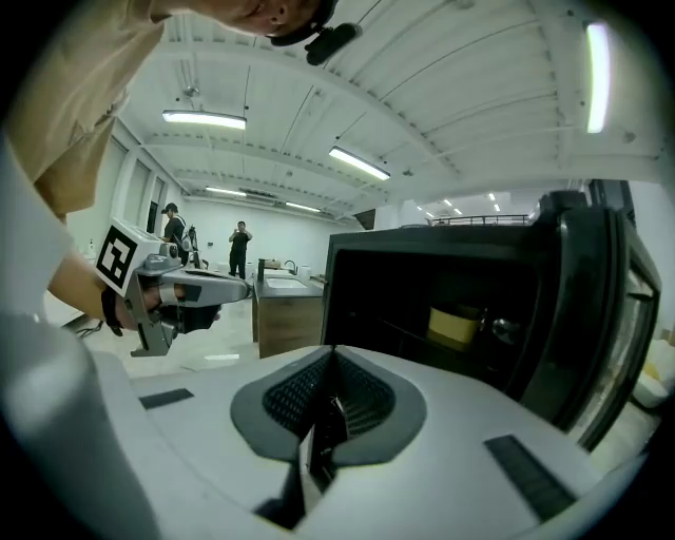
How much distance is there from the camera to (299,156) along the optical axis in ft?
9.329

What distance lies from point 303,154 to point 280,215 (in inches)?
115.54

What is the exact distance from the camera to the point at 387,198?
161.85 inches

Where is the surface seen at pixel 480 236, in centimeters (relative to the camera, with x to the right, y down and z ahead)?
(13.9, -3.0, 12.4)

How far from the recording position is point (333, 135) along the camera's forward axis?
2.160m

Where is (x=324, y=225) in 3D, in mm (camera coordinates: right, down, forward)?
(-478, -1635, 5999)

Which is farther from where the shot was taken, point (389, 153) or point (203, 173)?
point (203, 173)

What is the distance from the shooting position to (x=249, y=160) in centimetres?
296.6

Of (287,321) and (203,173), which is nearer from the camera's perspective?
(287,321)

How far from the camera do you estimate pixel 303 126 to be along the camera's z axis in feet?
6.452

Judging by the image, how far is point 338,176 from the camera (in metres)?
3.393

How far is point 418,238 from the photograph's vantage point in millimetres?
188

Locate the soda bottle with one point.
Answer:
[505, 331]

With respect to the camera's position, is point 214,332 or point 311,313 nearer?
point 311,313

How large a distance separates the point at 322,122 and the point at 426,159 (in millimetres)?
1820

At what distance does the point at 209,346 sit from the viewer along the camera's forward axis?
131.6 centimetres

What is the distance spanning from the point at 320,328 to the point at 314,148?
3001mm

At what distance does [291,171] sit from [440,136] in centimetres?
318.1
